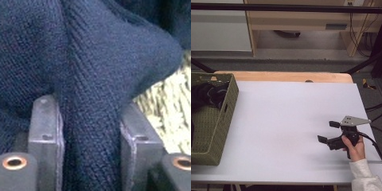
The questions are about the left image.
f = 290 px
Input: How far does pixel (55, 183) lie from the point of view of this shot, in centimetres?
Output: 7.9 cm.
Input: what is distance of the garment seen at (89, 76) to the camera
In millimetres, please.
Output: 91 mm.
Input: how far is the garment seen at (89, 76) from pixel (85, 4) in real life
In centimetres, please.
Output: 2.3 cm.
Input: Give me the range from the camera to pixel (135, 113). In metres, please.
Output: 0.093 m.
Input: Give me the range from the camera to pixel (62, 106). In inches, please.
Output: 3.7 in.
